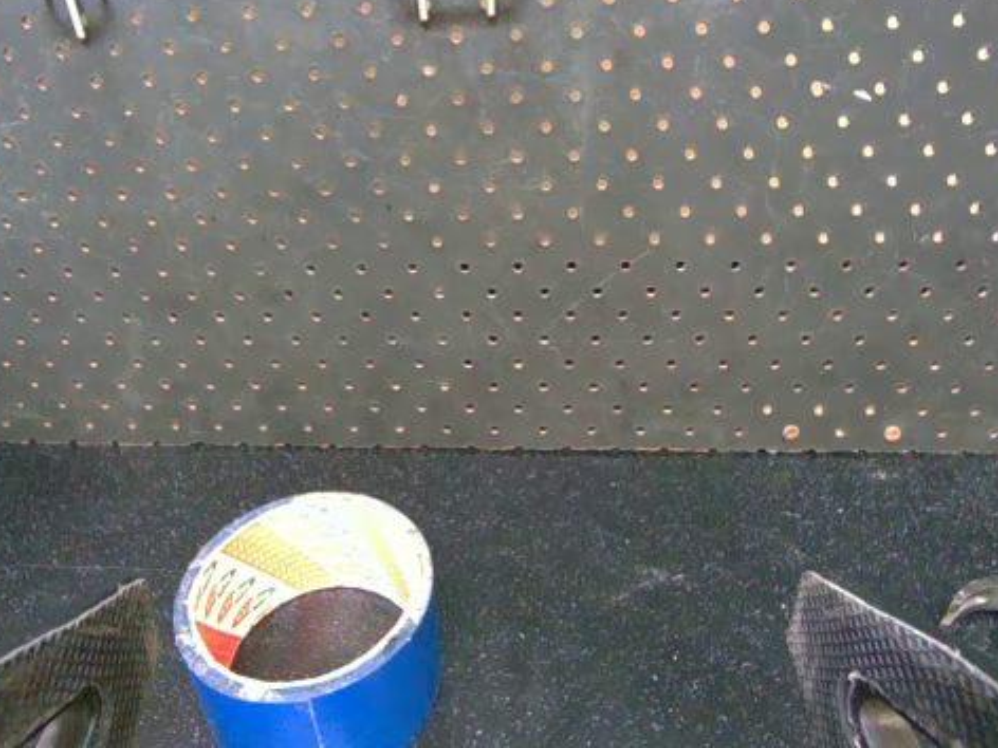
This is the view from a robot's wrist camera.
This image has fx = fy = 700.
what sideways direction should the tape roll @ [305, 624] move in to be centred in the image horizontally? Answer: right
Please indicate whether the gripper jaws are to the right or left of the pegboard @ [719, 218] in the image. Answer: left
On the screen, to get to the pegboard @ [719, 218], which vertical direction does the tape roll @ [305, 624] need to take? Answer: up
